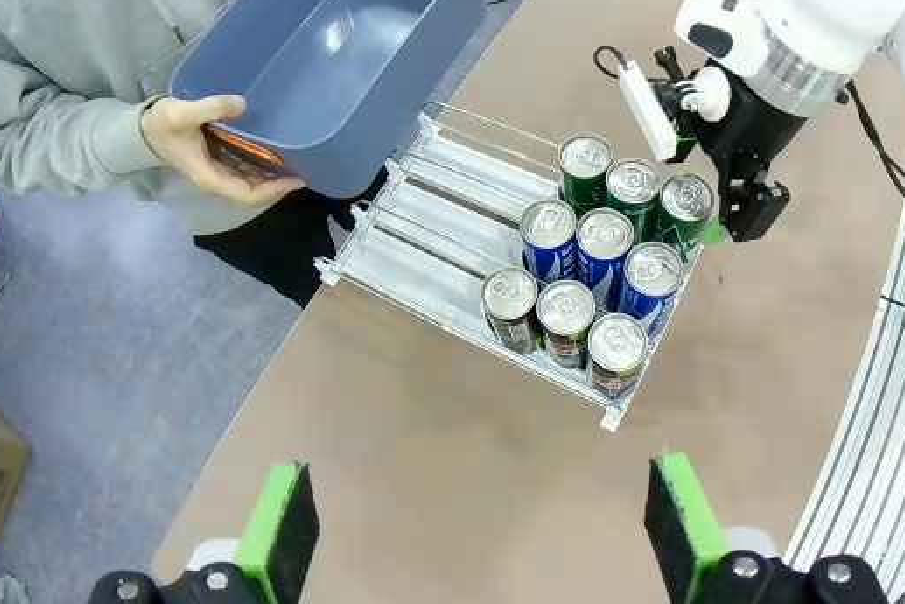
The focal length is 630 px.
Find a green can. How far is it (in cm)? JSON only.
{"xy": [632, 182], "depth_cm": 56.8}
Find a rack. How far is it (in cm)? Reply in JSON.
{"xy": [438, 230], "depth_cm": 73.2}
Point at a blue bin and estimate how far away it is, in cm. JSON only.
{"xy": [342, 37], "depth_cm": 60.5}
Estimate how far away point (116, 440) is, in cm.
162.8
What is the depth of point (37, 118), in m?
0.489
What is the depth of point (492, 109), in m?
0.796
